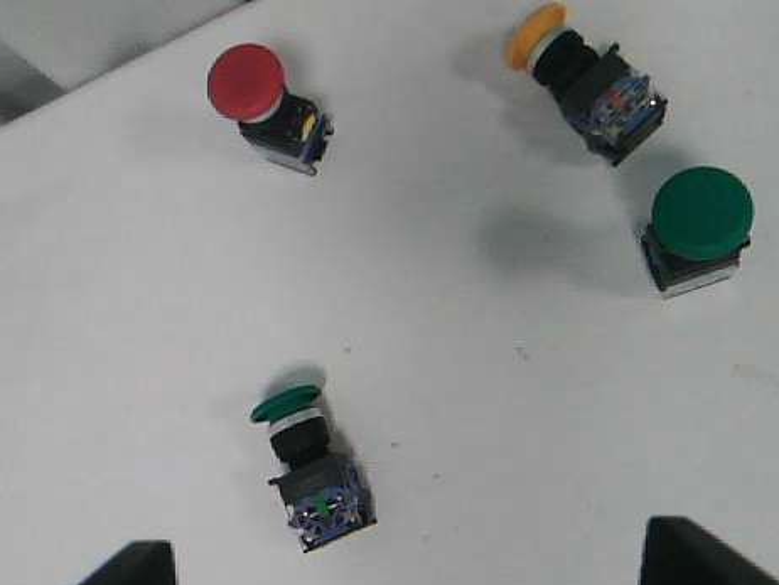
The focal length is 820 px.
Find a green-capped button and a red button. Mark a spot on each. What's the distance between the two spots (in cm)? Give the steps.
Green-capped button: at (703, 209), depth ≈ 33.2 cm
Red button: at (247, 80), depth ≈ 39.4 cm
Offset in the image plane ≈ 21.0 cm
Depth offset = 39.4 - 33.2 = 6.2 cm
Straight-line distance = √(offset in the image plane² + depth offset²) = √(21.0² + 6.2²) = 21.9 cm
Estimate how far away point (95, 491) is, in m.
0.463
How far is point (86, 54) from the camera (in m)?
0.494
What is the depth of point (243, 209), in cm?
46.8
